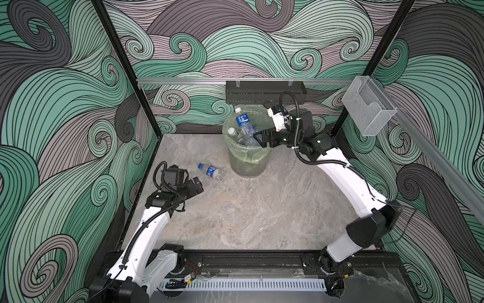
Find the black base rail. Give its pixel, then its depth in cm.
(232, 264), 76.5 cm
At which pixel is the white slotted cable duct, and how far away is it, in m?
(215, 284), 0.711 m
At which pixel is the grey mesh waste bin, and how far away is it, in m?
(242, 167), 0.965 m
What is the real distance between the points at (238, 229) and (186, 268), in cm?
26.2
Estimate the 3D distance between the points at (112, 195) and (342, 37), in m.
1.259
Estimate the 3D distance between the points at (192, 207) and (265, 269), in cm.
42.7
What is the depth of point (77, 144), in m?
0.645
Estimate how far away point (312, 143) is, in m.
0.520
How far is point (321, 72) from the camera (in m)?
0.952
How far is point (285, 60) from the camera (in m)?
0.903
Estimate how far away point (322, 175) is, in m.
1.031
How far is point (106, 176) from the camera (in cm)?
78.6
